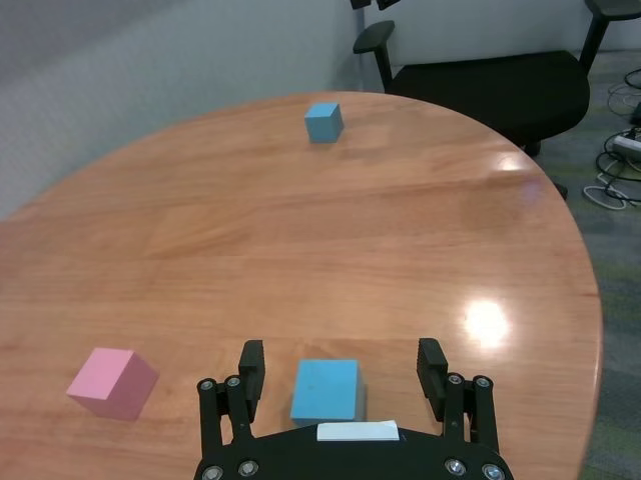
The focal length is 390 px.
> Point (545, 194) or point (329, 356): which one is nearer the camera?
Point (329, 356).
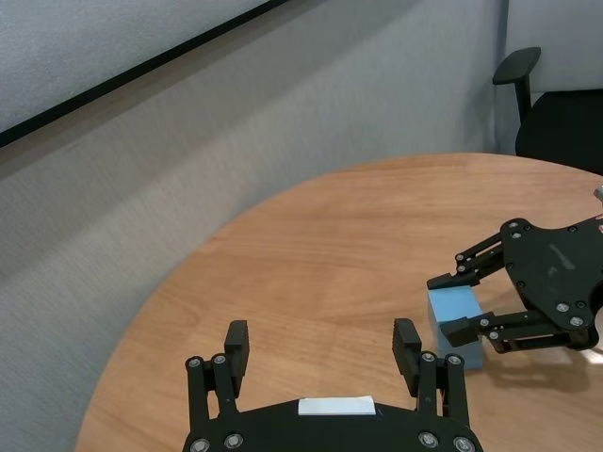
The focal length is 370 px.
> Point (157, 79) or point (325, 53): which one is nearer the camera?
Point (157, 79).
